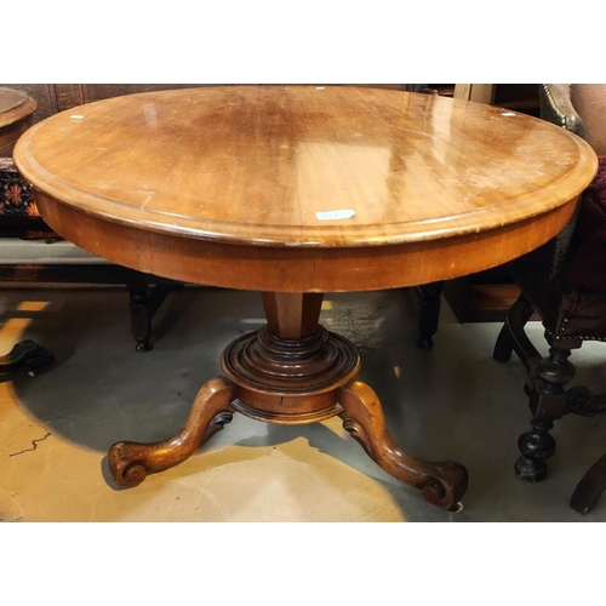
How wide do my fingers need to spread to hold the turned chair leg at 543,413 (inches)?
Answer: Approximately 2.6 in.
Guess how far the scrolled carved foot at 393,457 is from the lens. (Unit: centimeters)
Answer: 196.2 cm.
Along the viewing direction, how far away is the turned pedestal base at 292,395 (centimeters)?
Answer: Around 187.8 cm.
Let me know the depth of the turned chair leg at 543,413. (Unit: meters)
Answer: The camera is 2.017 m from the turned chair leg at 543,413.
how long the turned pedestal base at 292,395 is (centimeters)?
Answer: About 74.3 cm, I think.
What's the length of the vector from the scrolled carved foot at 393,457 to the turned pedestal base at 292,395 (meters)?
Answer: It's about 0.269 m.
